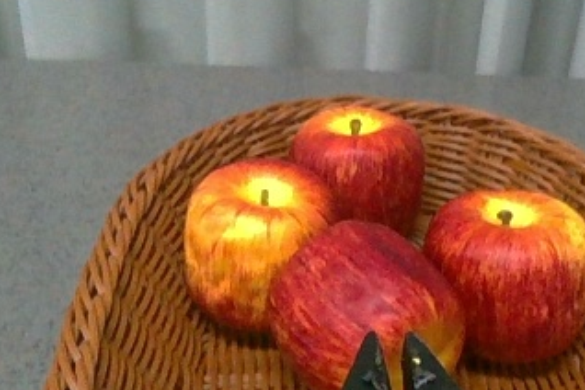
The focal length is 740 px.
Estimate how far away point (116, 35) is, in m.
0.669
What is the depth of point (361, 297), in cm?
25.8
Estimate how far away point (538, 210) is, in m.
0.303
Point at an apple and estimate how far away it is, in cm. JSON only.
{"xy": [514, 251], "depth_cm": 28.2}
